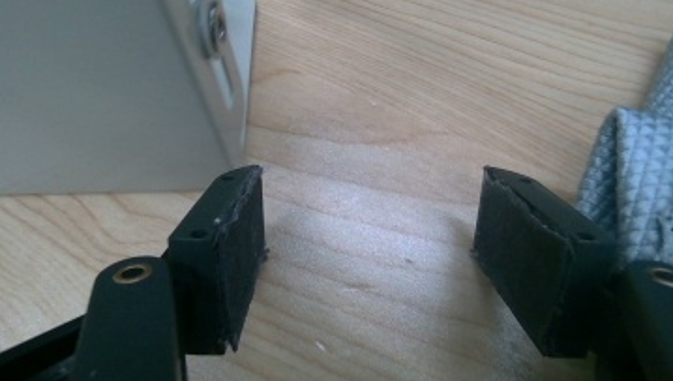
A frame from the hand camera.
Operator: Need to know how much deeper the spot at pixel 261,38 is than the spot at pixel 392,318. No need to be exact. Spell it out.
Robot: forty-six millimetres
Operator: In this picture, how far from the camera is the spot at pixel 59,72? No need to be exact. Spell it out.
Robot: seventy-five millimetres
Operator: Camera-to-spot at pixel 651,25 range? No need to be exact. Spell it out.
Robot: one hundred forty-nine millimetres
Operator: Please tell me the depth of the spot at pixel 379,57 as seen from the camera. No need to be exact. Spell it out.
Robot: one hundred forty-one millimetres
Operator: Determine whether the spot at pixel 450,76 is located at a distance greater than 200 millimetres from the camera. Write 1 for yes and 0 for no.
Robot: 0
Operator: what depth is the spot at pixel 525,241 at
No need to be exact. Spell it out.
Robot: seventy-seven millimetres
Operator: how far the spot at pixel 261,38 from the spot at pixel 651,25
No need to be exact. Spell it out.
Robot: one hundred forty-four millimetres
